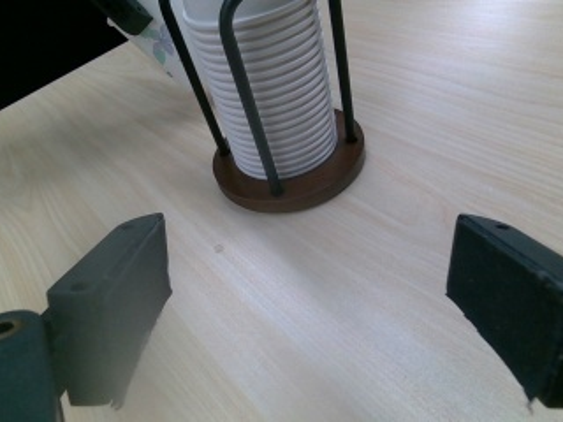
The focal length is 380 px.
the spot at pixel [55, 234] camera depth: 27.5cm
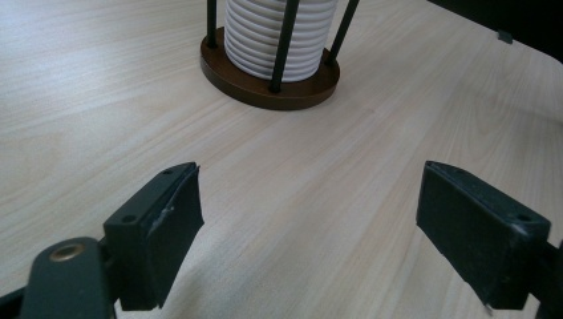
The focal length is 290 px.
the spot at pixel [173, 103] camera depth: 17.9cm
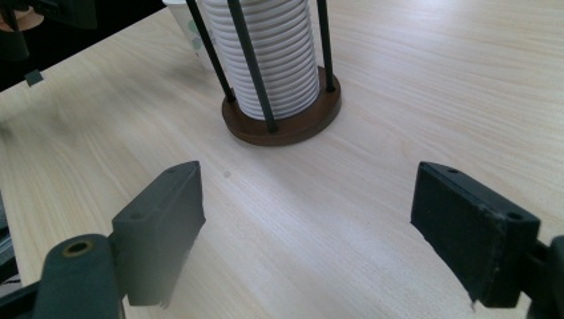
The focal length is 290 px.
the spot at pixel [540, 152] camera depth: 18.2cm
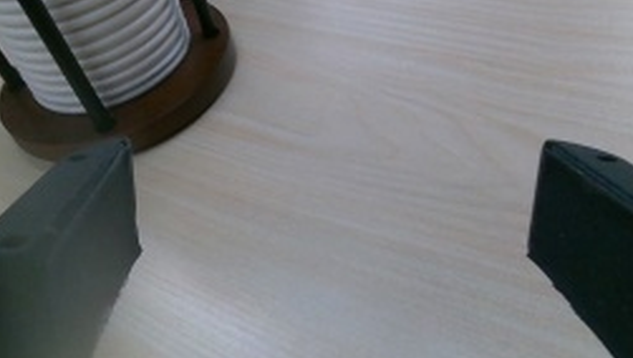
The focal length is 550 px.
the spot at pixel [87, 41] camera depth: 19.1cm
